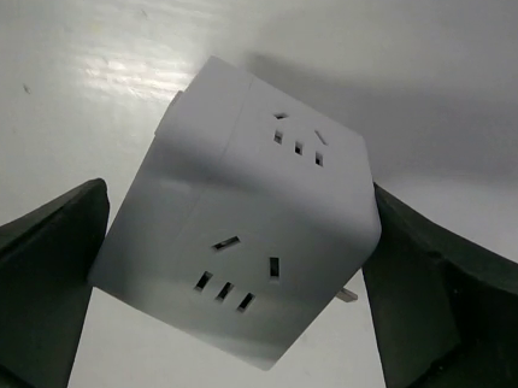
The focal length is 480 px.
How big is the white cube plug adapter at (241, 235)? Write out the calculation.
True size ≈ 7.4 cm
Endpoints: (193, 334), (306, 106)
Size in the image = √((306 − 193)² + (334 − 106)²) = 254 px
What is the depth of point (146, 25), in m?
0.185
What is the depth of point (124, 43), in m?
0.189
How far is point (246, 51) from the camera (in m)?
0.182
